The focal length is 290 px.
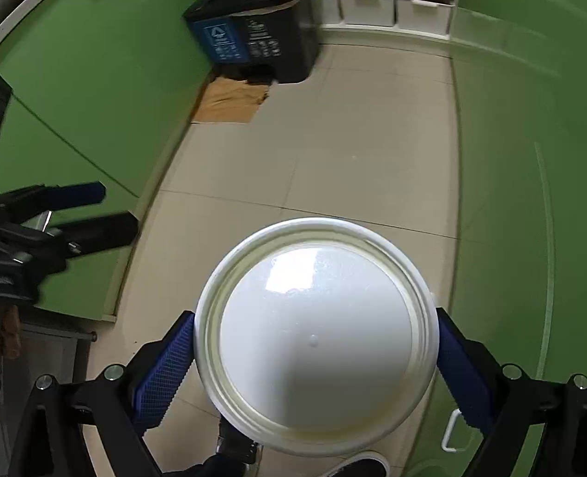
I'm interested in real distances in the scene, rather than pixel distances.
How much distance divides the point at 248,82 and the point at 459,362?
1114mm

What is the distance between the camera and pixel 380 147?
758mm

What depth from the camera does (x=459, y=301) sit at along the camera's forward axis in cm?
50.7

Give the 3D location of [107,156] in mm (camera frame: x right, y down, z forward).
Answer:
(-535, -230, 662)

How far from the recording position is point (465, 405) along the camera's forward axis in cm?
6.6

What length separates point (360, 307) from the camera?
103 millimetres

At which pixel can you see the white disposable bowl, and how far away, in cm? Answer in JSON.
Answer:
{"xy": [318, 339], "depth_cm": 10.1}

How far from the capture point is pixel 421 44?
0.833 m

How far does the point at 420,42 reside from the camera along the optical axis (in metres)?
0.827

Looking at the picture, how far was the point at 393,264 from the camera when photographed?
105 mm

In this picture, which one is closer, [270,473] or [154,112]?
[270,473]

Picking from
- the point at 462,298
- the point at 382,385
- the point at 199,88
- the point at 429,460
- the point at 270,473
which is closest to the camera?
the point at 382,385

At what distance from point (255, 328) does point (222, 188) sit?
0.779 metres

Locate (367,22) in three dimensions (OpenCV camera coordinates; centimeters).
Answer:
(27.1, -83.6, 83.7)

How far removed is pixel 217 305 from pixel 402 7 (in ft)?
3.710

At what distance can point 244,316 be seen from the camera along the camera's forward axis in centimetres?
11.0

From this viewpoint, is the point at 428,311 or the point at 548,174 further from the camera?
the point at 548,174

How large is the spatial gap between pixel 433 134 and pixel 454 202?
23.0cm
